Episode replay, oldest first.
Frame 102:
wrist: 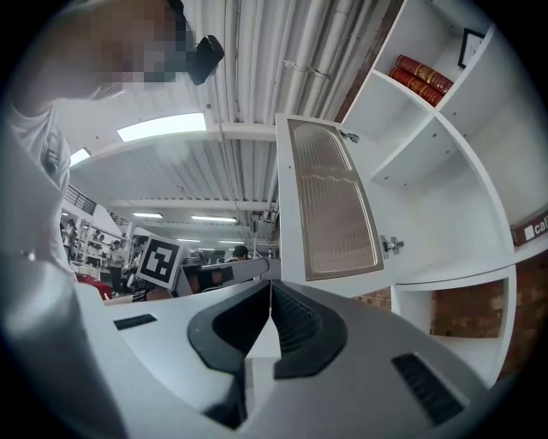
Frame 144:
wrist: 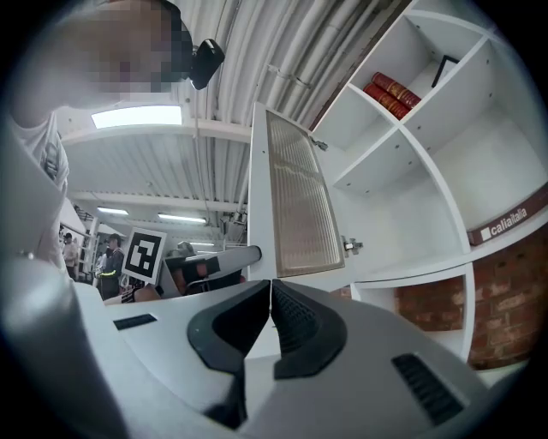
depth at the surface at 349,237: 35.4 cm
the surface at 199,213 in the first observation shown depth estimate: 328.0 cm
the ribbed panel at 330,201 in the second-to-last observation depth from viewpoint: 30.8 cm
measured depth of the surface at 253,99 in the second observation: 108.6 cm
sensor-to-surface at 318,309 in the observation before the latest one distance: 6.4 cm
